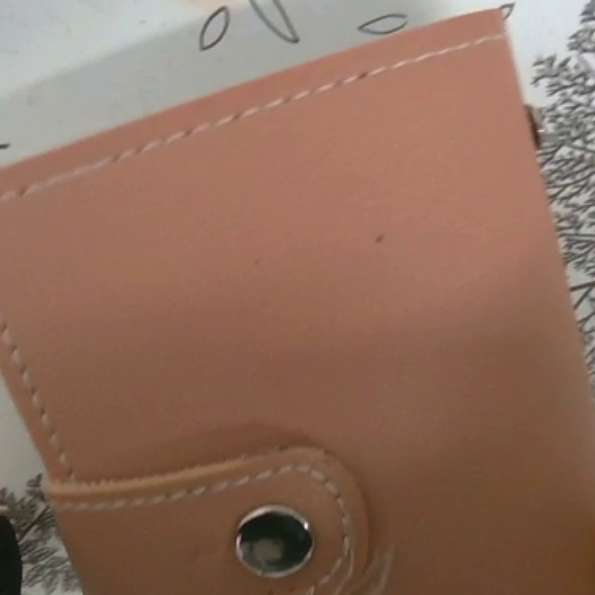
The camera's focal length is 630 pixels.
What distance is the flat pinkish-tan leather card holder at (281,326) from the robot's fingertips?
3.8 cm
